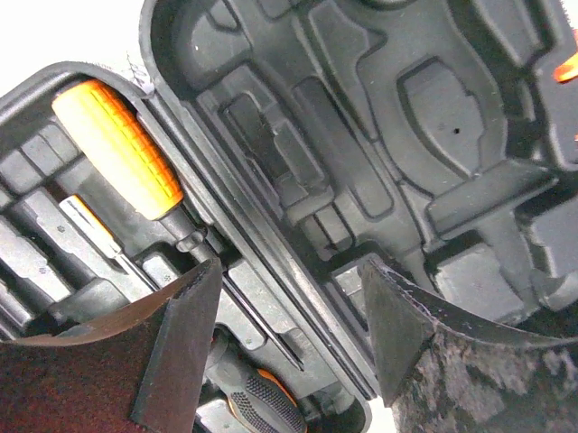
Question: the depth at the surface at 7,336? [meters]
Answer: Maybe 0.190 m.

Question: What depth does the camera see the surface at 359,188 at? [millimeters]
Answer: About 181 mm.

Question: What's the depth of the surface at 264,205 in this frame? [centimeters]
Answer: The camera is 16.4 cm from the surface at 264,205.

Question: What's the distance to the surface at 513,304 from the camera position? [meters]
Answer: Somewhere near 0.187 m.

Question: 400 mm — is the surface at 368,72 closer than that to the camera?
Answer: Yes.

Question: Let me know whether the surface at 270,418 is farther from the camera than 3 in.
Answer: Yes.

